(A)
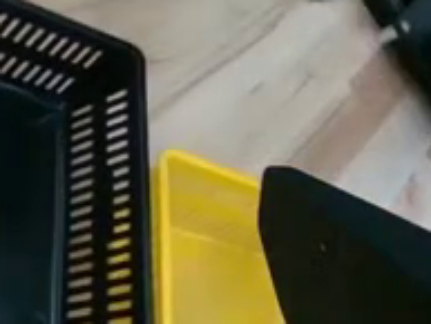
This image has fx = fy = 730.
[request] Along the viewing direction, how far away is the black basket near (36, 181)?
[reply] About 14.1 in.
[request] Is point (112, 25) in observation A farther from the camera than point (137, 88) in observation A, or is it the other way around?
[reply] Point (112, 25) in observation A.
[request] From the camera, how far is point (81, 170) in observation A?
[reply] About 14.3 in.
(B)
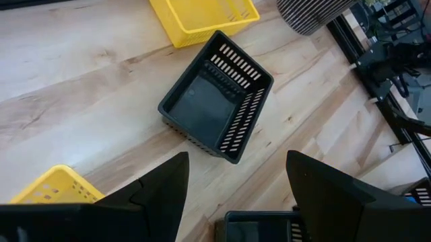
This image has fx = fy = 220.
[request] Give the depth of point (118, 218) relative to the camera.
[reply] About 1.8 in.
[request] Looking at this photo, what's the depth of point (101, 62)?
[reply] About 10.6 in.
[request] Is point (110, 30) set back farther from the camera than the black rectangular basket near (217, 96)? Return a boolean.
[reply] False
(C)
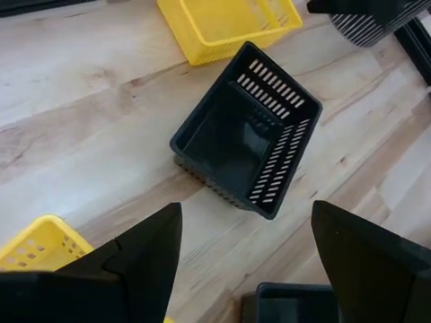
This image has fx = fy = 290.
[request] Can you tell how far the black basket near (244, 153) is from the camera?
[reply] About 12.9 in.
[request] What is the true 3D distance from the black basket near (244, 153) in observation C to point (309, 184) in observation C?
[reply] About 3.7 in.
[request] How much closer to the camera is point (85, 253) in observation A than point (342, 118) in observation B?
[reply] 5.6 in.
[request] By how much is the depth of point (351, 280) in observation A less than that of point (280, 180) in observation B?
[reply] 10.3 in.
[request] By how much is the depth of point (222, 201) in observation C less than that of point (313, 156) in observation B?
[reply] 4.2 in.
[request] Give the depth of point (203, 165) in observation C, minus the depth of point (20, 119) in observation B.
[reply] 3.4 in.
